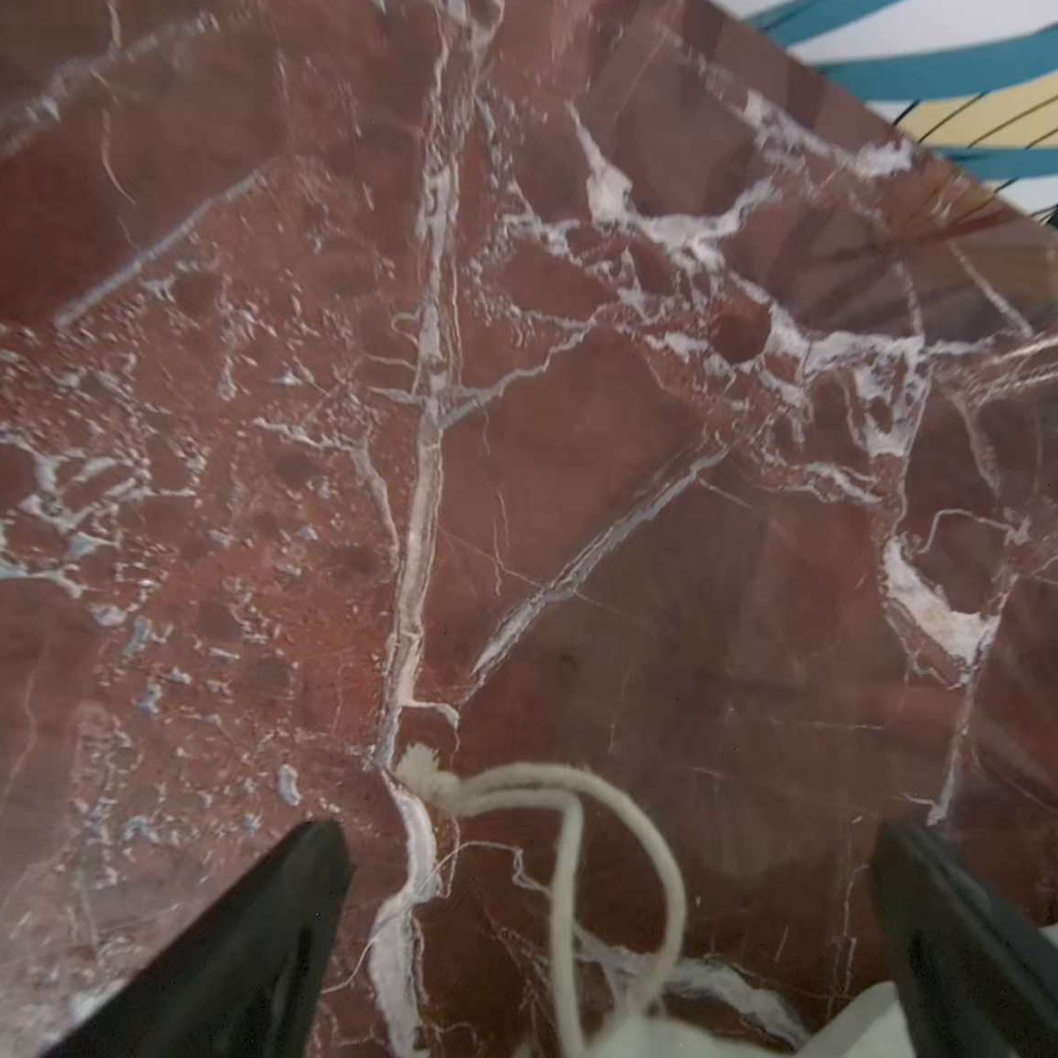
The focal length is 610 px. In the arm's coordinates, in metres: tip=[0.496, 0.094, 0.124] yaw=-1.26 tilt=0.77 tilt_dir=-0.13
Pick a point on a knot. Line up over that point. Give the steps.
Knot: pixel (425, 775)
Spot straight below the gripper: (486, 751)
Offset right in the picture ≈ -0.018 m
Offset up in the picture ≈ -0.006 m
Picture right, in the arm's axes = (cos(yaw), sin(yaw)) = (cos(-1.26), sin(-1.26)) = (0.306, -0.952)
Picture up, in the arm's axes = (-sin(yaw), cos(yaw)) = (0.952, 0.306)
Move = offset right · picture right + offset up · picture up = -0.018 · (0.306, -0.952) + (-0.006) · (0.952, 0.306) = (-0.011, 0.015) m
Goal = tip + move = (0.496, 0.094) + (-0.011, 0.015) = (0.485, 0.109) m
Distance to move = √((-0.011)² + 0.015²) = 0.019 m
Lined up already (within 0.02 m)? 0.019 < 0.02, so yes
